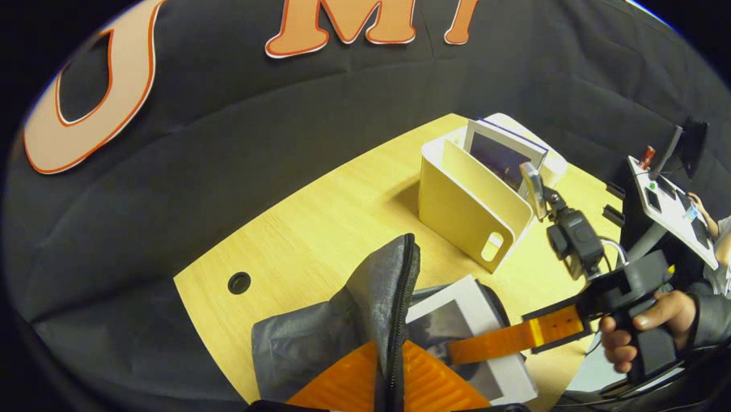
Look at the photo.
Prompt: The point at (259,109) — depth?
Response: 0.444m

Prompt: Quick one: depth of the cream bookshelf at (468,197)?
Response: 0.424m

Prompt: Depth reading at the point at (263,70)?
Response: 0.386m

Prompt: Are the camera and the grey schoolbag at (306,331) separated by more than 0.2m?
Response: yes

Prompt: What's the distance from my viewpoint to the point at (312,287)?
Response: 0.480m

